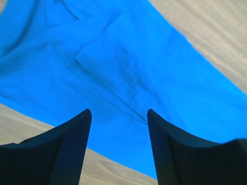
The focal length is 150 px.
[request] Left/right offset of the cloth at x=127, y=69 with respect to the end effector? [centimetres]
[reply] Right 1 centimetre
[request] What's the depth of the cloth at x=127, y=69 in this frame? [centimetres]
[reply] 21 centimetres
